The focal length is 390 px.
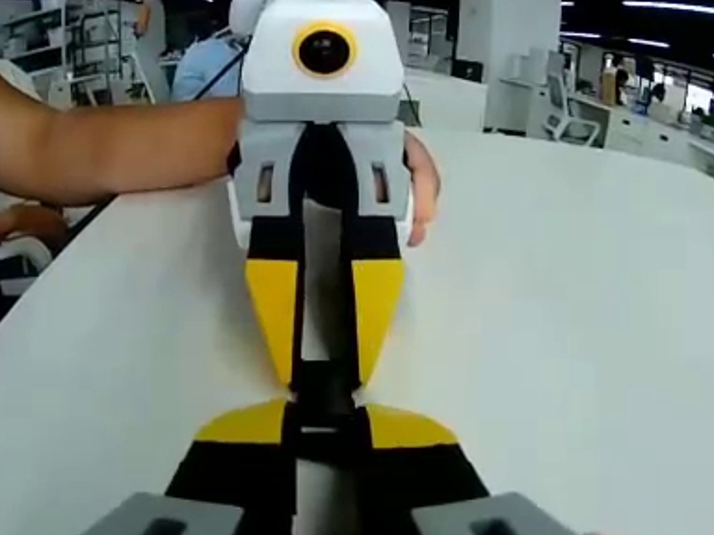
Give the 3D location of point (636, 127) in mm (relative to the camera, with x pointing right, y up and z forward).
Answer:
(2047, 950, 2154)

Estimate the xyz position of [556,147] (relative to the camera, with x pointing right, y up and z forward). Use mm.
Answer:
(351, 200, 593)

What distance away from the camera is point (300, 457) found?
11.9cm

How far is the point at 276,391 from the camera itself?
14.7cm

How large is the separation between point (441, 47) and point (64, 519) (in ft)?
20.711

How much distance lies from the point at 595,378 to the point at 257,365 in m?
0.157

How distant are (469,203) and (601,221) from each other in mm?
137

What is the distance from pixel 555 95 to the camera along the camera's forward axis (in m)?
2.859

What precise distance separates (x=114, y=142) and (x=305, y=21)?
230mm

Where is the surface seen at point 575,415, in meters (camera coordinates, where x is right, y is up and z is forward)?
(0.095, -0.065, 0.141)

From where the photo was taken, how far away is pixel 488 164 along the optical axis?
0.456 metres

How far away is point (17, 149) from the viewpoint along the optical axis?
0.766 feet

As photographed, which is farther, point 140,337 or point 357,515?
point 140,337

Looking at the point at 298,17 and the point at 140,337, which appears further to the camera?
the point at 140,337

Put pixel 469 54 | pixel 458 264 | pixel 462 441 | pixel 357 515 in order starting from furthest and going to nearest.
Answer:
1. pixel 469 54
2. pixel 458 264
3. pixel 462 441
4. pixel 357 515

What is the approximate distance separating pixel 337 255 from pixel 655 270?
0.251 meters

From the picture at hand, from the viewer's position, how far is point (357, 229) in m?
0.160

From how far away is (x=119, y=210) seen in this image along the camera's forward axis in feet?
0.885

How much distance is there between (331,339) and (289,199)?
6.5 cm

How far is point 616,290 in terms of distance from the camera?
220mm

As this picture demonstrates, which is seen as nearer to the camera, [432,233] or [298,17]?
[298,17]

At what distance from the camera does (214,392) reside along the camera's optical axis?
0.462ft

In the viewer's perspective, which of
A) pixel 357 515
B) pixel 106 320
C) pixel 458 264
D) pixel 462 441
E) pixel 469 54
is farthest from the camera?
pixel 469 54
